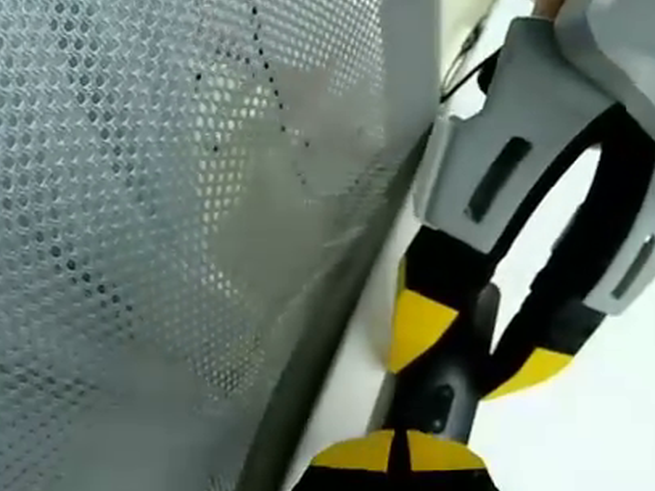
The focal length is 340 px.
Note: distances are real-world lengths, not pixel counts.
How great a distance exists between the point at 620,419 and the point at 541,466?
0.077 meters

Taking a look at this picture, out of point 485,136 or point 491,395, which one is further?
point 491,395

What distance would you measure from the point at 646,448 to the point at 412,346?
211mm

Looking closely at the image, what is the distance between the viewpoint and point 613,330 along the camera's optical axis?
16.2cm

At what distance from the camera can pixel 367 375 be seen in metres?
0.136

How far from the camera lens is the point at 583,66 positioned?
54mm

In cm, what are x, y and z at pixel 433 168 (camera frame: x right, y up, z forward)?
(2.8, 2.1, 8.7)

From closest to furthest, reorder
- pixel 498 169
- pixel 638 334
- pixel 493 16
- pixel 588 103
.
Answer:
pixel 588 103 → pixel 498 169 → pixel 638 334 → pixel 493 16

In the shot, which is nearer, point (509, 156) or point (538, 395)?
point (509, 156)

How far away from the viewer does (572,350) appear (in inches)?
3.97

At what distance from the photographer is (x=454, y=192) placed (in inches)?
3.42

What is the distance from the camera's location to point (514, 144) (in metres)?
0.080

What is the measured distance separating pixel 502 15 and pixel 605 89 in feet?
1.435

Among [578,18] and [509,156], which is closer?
[578,18]

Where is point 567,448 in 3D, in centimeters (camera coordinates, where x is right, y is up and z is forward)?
(12.5, -11.1, 12.6)

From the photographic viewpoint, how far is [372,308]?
0.150 m

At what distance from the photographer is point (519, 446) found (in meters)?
0.126

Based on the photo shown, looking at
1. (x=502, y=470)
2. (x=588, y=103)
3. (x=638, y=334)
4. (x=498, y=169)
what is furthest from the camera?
(x=638, y=334)

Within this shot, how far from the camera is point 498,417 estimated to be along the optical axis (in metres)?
0.133

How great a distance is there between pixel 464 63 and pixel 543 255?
7.61 inches

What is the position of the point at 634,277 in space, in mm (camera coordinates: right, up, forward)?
(105, -10, 82)

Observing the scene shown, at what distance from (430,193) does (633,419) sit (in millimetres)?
218
